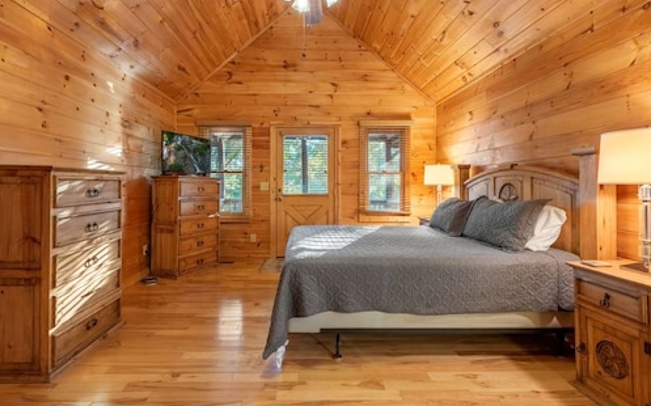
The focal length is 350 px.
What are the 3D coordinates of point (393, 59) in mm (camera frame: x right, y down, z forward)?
(961, -2049, 4843)

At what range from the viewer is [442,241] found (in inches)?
115

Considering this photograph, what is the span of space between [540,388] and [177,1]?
4132 millimetres

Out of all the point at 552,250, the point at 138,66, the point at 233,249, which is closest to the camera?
the point at 552,250

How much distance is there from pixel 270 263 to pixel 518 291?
3.35 m

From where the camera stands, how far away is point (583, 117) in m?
2.57

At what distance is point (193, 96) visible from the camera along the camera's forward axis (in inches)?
201

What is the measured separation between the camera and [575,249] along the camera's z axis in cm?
258

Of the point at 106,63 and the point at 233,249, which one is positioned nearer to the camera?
the point at 106,63

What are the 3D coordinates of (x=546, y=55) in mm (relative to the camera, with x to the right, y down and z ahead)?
(1875, -1258, 2924)

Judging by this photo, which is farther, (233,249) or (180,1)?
(233,249)

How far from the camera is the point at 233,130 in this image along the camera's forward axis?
5.21 m

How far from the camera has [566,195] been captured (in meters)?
2.67

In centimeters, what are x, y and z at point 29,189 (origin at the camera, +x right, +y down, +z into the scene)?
(-173, -8, 198)

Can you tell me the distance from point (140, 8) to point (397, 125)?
141 inches

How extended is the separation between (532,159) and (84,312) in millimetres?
3777

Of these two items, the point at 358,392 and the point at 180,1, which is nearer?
the point at 358,392

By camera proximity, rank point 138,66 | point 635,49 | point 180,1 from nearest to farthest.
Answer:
1. point 635,49
2. point 180,1
3. point 138,66

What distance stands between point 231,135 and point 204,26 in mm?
1688

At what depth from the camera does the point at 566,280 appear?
2.31 metres

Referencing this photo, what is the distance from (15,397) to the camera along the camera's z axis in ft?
6.22

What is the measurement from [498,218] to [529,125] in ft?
3.53

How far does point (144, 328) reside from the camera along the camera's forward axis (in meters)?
2.79
